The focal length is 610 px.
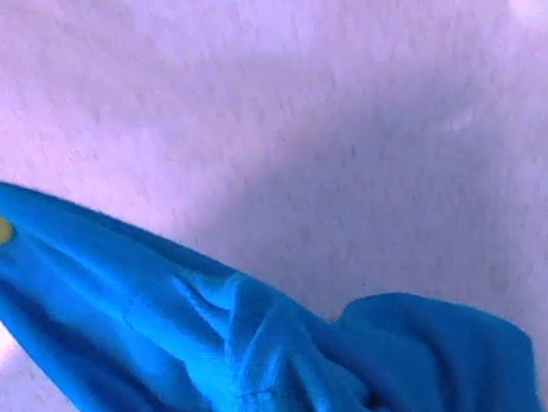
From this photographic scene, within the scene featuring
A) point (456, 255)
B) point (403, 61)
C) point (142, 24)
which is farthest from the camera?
point (142, 24)

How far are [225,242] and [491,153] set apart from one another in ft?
0.66

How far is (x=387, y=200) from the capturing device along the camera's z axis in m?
0.43

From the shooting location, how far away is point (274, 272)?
43.6 centimetres

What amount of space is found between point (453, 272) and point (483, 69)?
16.1cm

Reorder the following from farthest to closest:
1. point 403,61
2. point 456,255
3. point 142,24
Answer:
point 142,24 > point 403,61 > point 456,255

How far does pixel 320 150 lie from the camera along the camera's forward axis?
1.519 ft

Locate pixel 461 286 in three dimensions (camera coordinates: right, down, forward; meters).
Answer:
(0.125, 0.054, 0.395)

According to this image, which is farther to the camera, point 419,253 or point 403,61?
point 403,61

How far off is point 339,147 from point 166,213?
0.460 ft

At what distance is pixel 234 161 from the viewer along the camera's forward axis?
1.571 feet

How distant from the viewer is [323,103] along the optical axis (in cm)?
47.8

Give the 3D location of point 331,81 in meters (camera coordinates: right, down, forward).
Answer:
(0.046, -0.096, 0.484)

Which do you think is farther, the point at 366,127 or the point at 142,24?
the point at 142,24

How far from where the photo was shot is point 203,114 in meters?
0.50

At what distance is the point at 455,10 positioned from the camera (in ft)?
1.57

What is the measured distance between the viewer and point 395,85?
0.47 m

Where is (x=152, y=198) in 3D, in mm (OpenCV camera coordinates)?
(-92, -5, 485)

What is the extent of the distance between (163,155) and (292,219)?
0.402 feet

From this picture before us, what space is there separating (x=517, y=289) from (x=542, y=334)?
0.03m

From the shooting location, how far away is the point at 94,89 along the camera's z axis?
542 millimetres

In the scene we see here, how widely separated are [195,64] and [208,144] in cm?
7.7

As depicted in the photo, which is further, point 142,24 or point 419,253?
point 142,24
